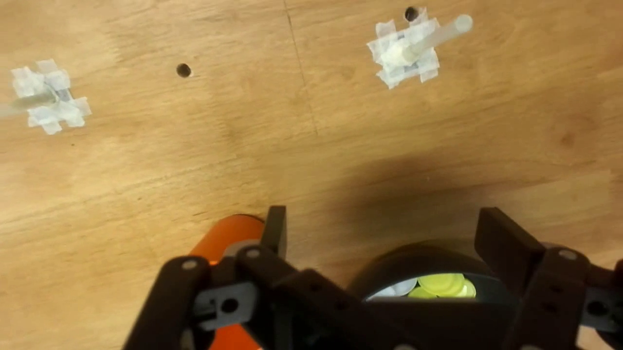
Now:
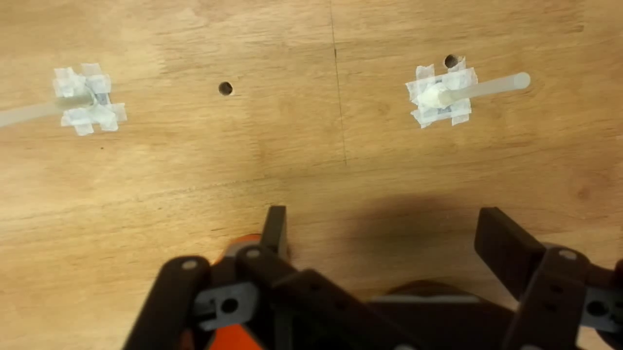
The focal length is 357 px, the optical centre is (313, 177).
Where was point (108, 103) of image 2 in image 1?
[70, 99]
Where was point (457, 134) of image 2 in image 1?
[427, 91]
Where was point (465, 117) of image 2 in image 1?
[433, 73]
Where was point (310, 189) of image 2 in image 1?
[285, 164]
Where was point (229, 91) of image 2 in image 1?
[187, 73]
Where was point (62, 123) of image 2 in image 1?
[30, 124]
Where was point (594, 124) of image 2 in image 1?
[572, 64]
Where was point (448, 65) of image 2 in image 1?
[408, 18]
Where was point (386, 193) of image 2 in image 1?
[362, 160]
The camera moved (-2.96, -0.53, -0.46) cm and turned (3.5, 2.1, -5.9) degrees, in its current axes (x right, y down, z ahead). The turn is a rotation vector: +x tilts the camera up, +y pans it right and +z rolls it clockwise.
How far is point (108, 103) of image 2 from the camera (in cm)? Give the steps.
Match in image 1: (70, 99)
Lens distortion: small
Corrected for the turn = (70, 99) rotated by (-3.5, -2.1, 5.9) degrees = (62, 94)
Disparity in x = 62 - 108 = -46 px
Pixels from centre = 62 - 313 = -251 px
Depth = (focal length × move right - pixels from centre × move ahead) / disparity = (357 × (-2.96) - (-251) × (-0.46)) / (-46) = (-1056.72 - 115.46) / (-46) = -1172.18 / (-46) = 25.5 cm
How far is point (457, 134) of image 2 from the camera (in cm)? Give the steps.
Match in image 1: (427, 91)
Lens distortion: small
Corrected for the turn = (427, 91) rotated by (-3.5, -2.1, 5.9) degrees = (418, 126)
Disparity in x = 418 - 457 = -39 px
Pixels from centre = 418 - 313 = 105 px
Depth = (focal length × move right - pixels from centre × move ahead) / disparity = (357 × (-2.96) - 105 × (-0.46)) / (-39) = (-1056.72 - (-48.3)) / (-39) = -1008.42 / (-39) = 25.9 cm
